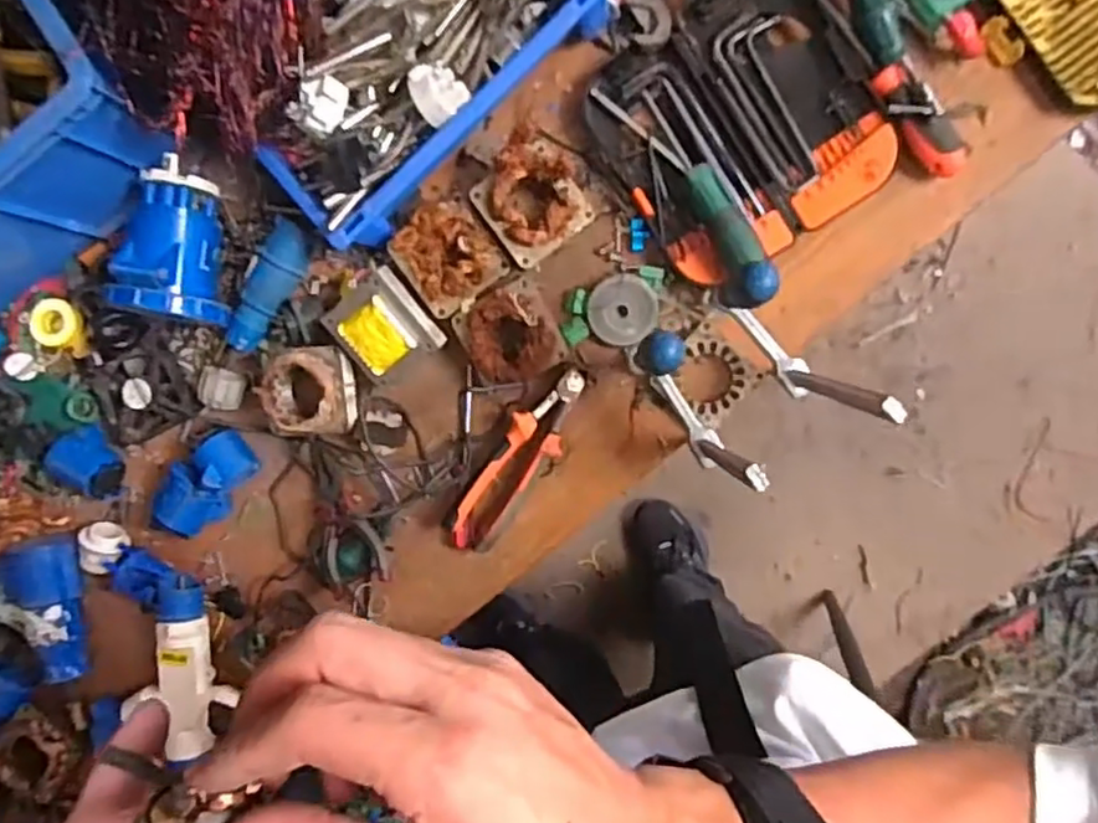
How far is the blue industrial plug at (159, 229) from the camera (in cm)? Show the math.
Edges: (173, 152), (173, 318)
True span across the line of sight ≈ 14.9 cm
Span in pixels = 318 - 152 = 166 px
Focal length ≈ 800 px
Depth = focal length × true span / span in pixels = 800 × 14.9 / 166 = 71.8 cm
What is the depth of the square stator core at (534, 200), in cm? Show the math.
Edges: (499, 149), (571, 240)
True span across the line of sight ≈ 10.1 cm
Span in pixels = √((571 - 499)² + (240 - 149)²) = 116 px
Depth = focal length × true span / span in pixels = 800 × 10.1 / 116 = 69.7 cm
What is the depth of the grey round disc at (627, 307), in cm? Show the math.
Edges: (623, 272), (623, 351)
True span across the line of sight ≈ 7.0 cm
Span in pixels = 351 - 272 = 79 px
Depth = focal length × true span / span in pixels = 800 × 7.0 / 79 = 70.9 cm
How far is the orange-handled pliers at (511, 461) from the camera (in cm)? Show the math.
Edges: (572, 366), (463, 551)
True span across the line of sight ≈ 19.8 cm
Span in pixels = √((572 - 463)² + (551 - 366)²) = 215 px
Depth = focal length × true span / span in pixels = 800 × 19.8 / 215 = 73.7 cm
